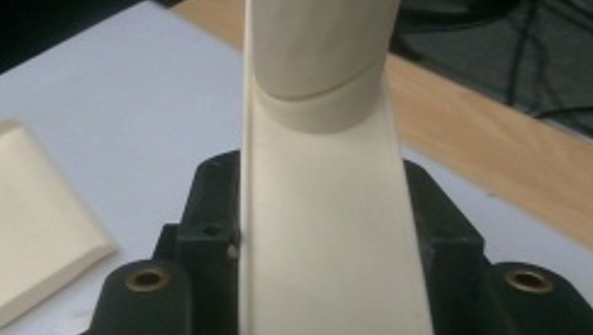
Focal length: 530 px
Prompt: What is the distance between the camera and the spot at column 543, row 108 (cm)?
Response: 131.8 centimetres

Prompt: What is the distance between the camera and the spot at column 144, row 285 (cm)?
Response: 7.2 centimetres

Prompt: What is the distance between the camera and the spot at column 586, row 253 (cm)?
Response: 29.0 centimetres

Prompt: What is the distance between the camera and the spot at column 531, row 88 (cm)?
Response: 136.7 centimetres

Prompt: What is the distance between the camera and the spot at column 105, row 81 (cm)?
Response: 44.7 centimetres

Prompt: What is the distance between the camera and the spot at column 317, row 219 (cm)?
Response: 8.5 centimetres

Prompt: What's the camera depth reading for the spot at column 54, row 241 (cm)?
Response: 32.3 centimetres

